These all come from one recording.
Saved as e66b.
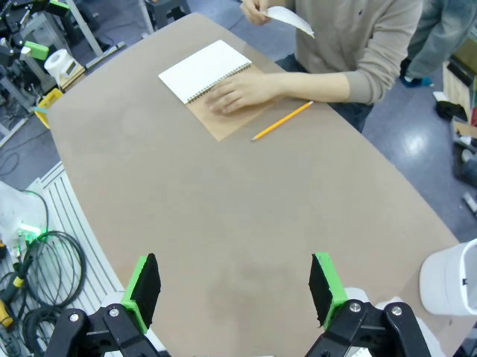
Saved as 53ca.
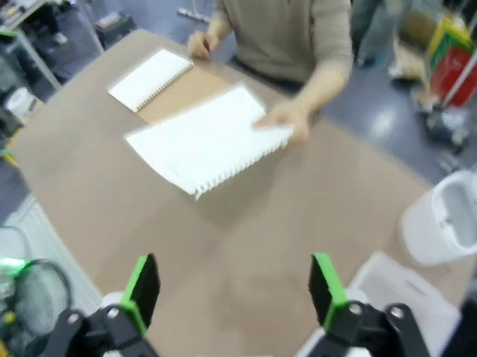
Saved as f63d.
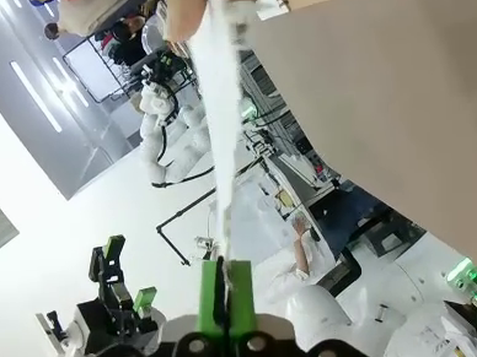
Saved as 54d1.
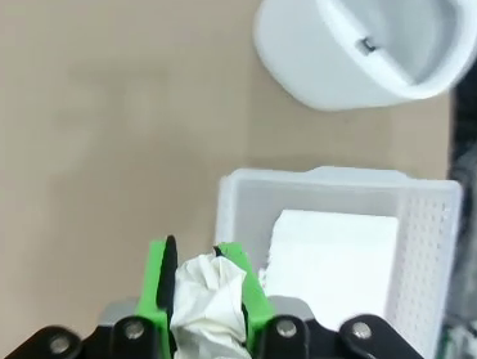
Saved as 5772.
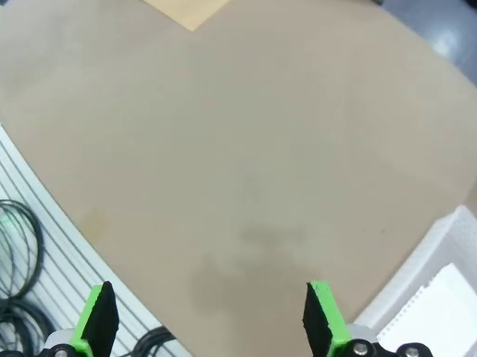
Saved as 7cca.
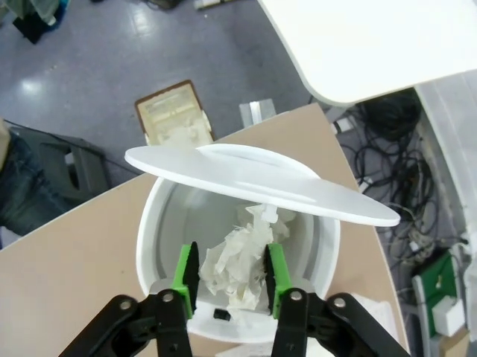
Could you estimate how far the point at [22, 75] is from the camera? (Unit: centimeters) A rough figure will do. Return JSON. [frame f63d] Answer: {"value_cm": 467}
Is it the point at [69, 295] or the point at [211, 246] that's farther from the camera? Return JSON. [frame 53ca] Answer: {"value": "point at [69, 295]"}
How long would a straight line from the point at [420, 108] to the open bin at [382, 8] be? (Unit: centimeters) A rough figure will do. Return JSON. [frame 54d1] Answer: {"value_cm": 11}
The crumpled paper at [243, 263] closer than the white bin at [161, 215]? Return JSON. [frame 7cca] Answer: {"value": true}
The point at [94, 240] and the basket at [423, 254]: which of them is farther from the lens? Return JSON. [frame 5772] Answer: {"value": "point at [94, 240]"}
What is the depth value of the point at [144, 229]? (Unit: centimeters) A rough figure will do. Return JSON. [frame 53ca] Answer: {"value_cm": 50}
